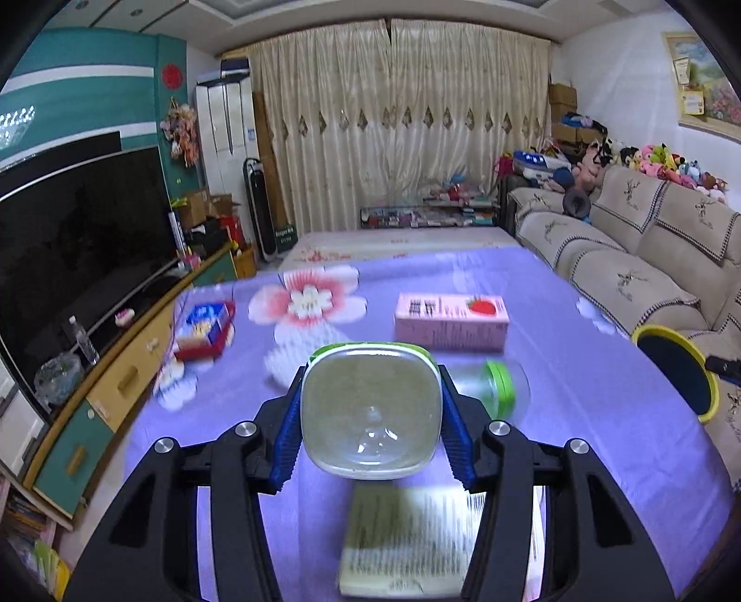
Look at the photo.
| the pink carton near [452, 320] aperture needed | 0.06m |
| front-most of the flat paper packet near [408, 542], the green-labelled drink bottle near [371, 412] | The green-labelled drink bottle |
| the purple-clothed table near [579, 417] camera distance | 0.19m |
